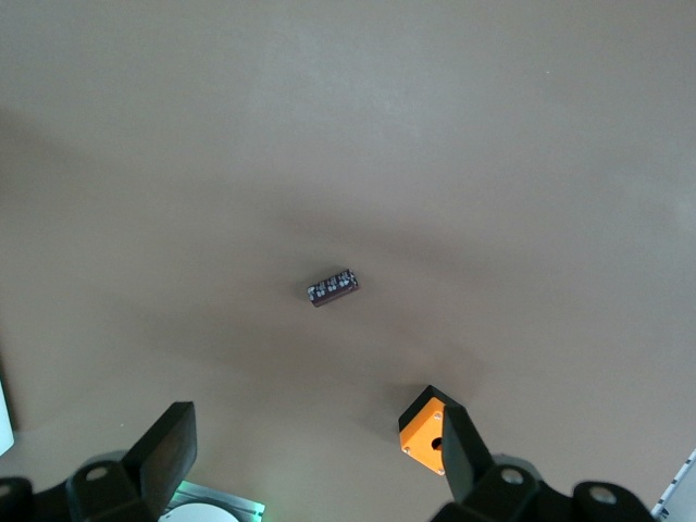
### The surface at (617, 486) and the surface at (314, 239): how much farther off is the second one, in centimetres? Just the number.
45.4

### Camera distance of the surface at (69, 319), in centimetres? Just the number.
59.5

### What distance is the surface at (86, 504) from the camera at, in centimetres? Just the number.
9.7

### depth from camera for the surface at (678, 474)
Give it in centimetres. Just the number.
63.3

